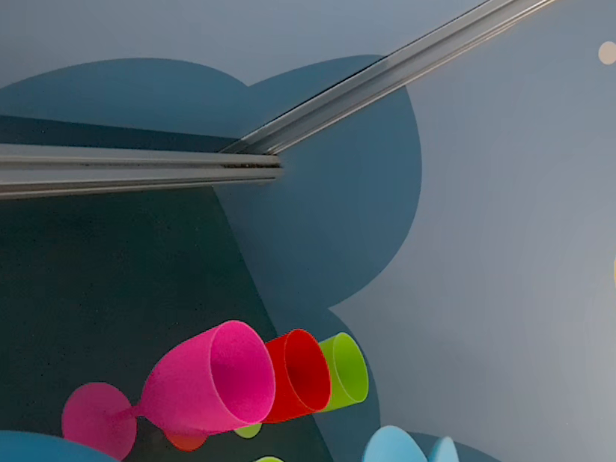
Estimate how far from the lens pixel 27,291 is.
approximately 19.4 inches
Is the gap between the camera and pixel 451,51 smaller than 20 inches? True or false?
false
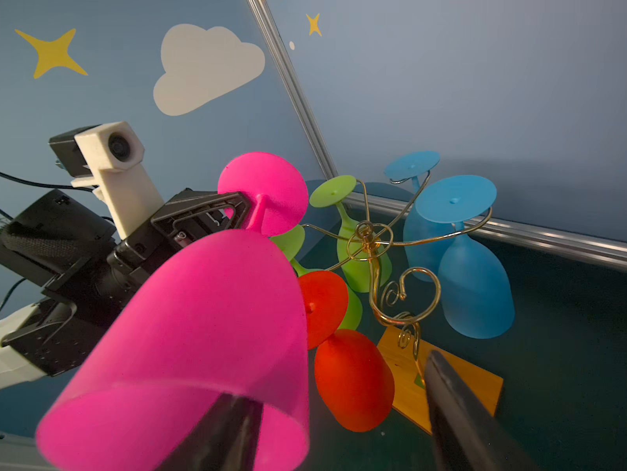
Estimate how far from the lens pixel 266,382 is.
approximately 3.2 inches
Is the gap between the camera and pixel 368,256 smaller than 5 inches? True or false?
false
